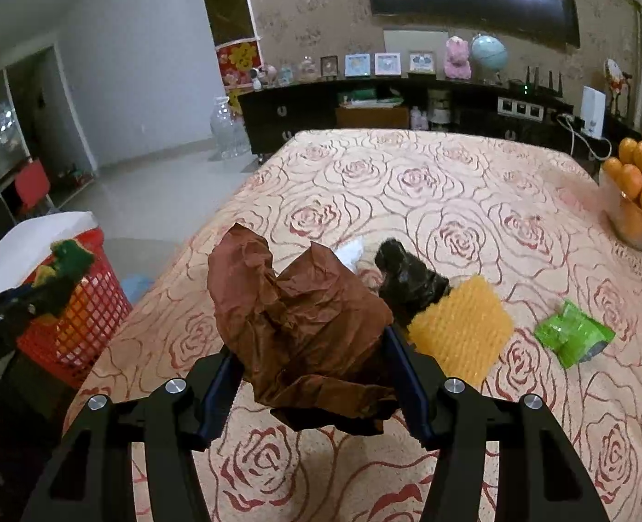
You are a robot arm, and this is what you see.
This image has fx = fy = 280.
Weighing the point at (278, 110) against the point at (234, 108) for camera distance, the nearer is the point at (278, 110).
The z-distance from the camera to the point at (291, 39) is 1.37 m.
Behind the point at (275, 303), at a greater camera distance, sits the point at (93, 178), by 2.58 m.
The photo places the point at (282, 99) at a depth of 1.26 m.
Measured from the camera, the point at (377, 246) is 0.28 m away.
